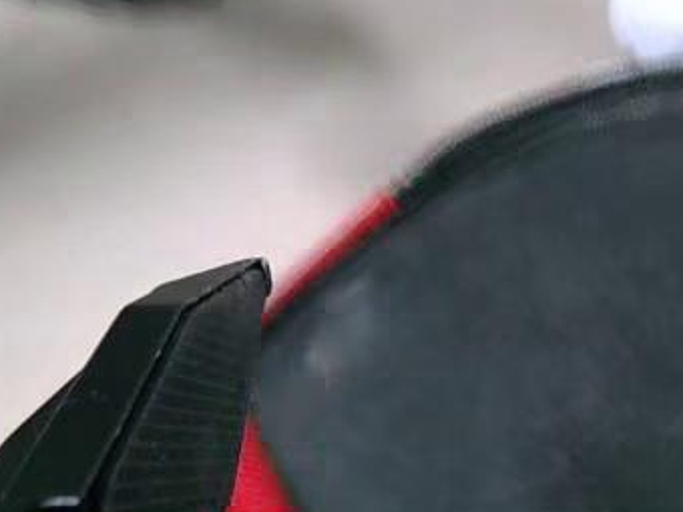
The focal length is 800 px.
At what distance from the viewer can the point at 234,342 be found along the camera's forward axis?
0.301 feet

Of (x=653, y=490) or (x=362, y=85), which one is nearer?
(x=653, y=490)

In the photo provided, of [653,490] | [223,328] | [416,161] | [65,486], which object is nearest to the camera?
[65,486]

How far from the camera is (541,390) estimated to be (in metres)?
0.162

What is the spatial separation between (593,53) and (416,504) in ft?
0.443

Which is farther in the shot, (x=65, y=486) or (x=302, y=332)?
(x=302, y=332)

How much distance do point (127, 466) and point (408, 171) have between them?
15.1cm

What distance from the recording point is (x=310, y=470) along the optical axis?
169 millimetres

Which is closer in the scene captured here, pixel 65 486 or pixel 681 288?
pixel 65 486

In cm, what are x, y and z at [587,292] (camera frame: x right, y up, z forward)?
(5.4, -0.8, 16.9)

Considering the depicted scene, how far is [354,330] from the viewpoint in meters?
0.182

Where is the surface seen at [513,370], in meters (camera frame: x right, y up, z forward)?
(0.037, -0.024, 0.166)

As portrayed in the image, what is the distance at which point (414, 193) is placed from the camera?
19.7cm

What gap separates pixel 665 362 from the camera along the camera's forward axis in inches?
6.15

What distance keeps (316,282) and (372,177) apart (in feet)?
0.118

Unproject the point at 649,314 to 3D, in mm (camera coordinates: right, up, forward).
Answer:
(66, -13, 162)

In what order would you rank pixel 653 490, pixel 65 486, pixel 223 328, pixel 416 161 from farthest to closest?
1. pixel 416 161
2. pixel 653 490
3. pixel 223 328
4. pixel 65 486

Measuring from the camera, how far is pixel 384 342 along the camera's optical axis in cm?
17.8

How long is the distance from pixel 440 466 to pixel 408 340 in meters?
0.030

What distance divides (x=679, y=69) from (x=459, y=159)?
0.205 feet

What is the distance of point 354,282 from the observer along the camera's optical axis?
189 mm

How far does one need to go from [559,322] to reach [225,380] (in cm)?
9.9

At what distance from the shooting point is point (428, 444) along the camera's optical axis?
163 mm
